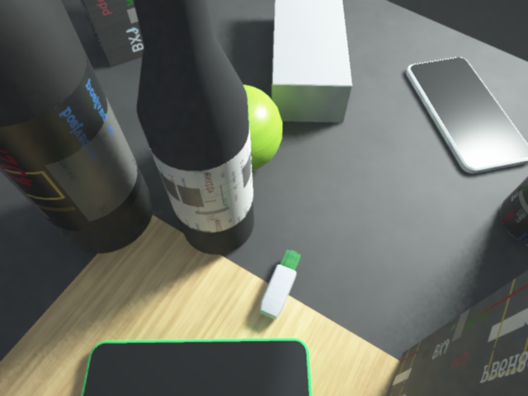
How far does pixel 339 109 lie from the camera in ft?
1.24

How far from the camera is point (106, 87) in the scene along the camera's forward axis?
0.42 m

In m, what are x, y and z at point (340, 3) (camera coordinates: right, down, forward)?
(0.079, -0.201, 0.416)

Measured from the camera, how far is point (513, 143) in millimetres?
370

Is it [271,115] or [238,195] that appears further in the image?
[271,115]

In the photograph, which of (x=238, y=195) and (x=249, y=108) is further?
(x=249, y=108)

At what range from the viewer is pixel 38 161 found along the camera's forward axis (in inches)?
8.57

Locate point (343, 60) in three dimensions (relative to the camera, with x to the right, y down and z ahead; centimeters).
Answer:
(7.3, -12.7, 37.1)

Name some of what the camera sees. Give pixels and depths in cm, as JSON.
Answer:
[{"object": "phone", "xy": [468, 115], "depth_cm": 38.8}, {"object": "plug", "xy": [280, 285], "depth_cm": 29.4}]

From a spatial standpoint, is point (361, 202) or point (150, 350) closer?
point (150, 350)

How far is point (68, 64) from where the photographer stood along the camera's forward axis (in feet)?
0.65

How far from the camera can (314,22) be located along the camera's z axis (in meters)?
0.40

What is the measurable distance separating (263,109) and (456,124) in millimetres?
195

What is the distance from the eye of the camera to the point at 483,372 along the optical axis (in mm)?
140

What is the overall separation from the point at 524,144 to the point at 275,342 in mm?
290

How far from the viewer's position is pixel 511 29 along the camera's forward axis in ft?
5.07

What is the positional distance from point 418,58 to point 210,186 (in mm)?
324

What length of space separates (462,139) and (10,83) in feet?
1.16
